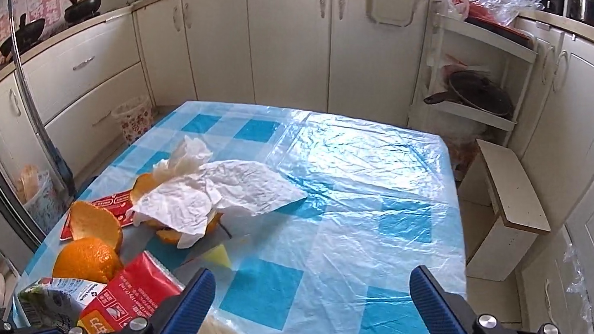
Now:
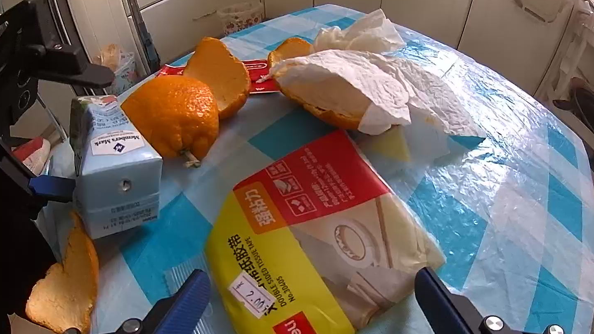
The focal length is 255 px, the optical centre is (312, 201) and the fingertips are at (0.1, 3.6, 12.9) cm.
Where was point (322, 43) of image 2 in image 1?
[157, 175]
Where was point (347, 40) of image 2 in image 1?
[171, 169]
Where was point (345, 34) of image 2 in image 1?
[168, 165]
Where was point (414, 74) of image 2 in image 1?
[227, 174]
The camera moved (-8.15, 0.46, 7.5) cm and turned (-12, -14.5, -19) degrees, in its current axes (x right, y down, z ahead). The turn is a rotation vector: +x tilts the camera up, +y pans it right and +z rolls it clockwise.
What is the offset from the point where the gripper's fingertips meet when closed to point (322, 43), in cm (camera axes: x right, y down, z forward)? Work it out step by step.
In image 1: (157, 175)
Lens distortion: too large to triangulate
Depth ≈ 16.2 cm
Right of the camera ≈ 0.7 cm
Down from the camera ≈ -11.7 cm
Offset = (right, down, depth) - fingertips = (0.7, -11.7, 16.2) - (0.1, 3.6, 12.9) = (0.6, -15.3, 3.3) cm
If I closed now, would that point be between the fingertips? no
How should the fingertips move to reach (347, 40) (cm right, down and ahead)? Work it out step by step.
In image 1: (171, 169)
Lens distortion: too large to triangulate
Depth ≈ 15.7 cm
Right of the camera ≈ 2.5 cm
Down from the camera ≈ -11.7 cm
Offset = (right, down, depth) - fingertips = (2.5, -11.7, 15.7) - (0.1, 3.6, 12.9) = (2.4, -15.3, 2.8) cm
If I closed now, would that point be between the fingertips? no
